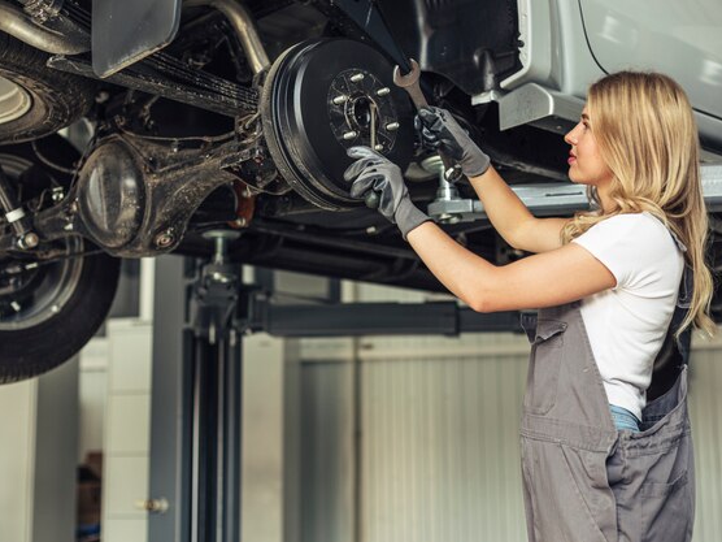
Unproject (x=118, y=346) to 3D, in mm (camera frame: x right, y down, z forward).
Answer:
(-1662, 517, 6444)

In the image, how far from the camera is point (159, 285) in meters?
4.01

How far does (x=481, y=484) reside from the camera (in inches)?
254

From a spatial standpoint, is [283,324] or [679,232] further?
[283,324]

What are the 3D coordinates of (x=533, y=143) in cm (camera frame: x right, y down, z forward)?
(37, -27, 201)

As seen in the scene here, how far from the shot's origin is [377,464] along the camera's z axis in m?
6.80

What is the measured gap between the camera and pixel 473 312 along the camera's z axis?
132 inches

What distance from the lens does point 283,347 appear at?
20.7ft

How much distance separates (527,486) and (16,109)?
3.78ft

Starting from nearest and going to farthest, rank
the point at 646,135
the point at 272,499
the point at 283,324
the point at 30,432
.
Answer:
the point at 646,135, the point at 283,324, the point at 30,432, the point at 272,499

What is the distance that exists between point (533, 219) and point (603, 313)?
0.89ft

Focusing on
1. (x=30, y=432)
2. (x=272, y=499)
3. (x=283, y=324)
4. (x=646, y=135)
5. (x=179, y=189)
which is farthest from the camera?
(x=272, y=499)

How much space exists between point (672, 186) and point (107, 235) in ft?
3.51

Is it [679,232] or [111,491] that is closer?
[679,232]

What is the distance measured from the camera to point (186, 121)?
6.28 feet

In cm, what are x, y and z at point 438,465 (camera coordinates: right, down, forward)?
(54, 137, 660)

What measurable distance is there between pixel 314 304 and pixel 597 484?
2.27 meters

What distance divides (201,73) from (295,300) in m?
2.80

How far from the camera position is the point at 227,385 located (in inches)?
133

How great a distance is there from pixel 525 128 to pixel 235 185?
63cm

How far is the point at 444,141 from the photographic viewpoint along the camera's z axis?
1541 millimetres

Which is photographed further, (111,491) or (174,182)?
(111,491)

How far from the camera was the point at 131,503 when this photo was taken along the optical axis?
618 centimetres
